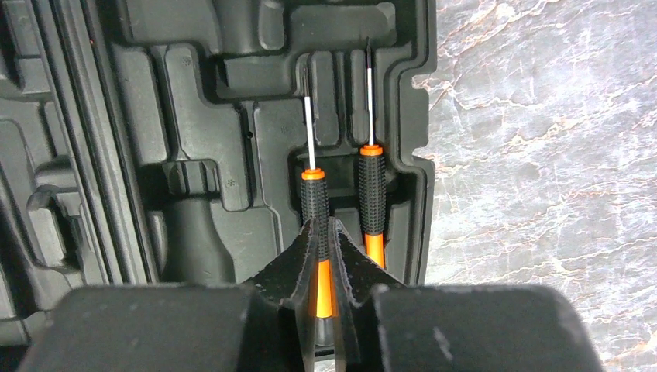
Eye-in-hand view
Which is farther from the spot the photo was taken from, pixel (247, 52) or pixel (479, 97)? pixel (479, 97)
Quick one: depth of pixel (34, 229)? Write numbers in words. sixteen centimetres
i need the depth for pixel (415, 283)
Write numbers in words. eighteen centimetres
